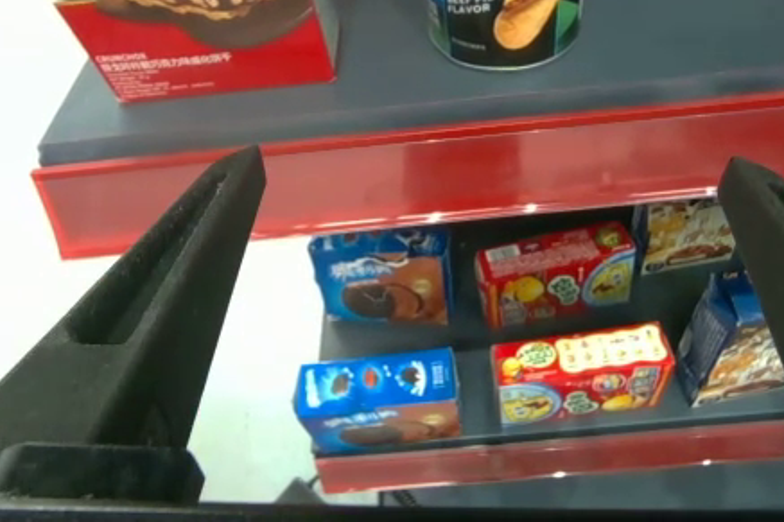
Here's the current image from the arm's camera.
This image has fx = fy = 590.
From the camera's own point of view, is the shelf lip toward its right or left?
right

Which way should the waffle box at pixel 591,372 be pushed to move it toward the nearest side edge of the photo, right or left?
right

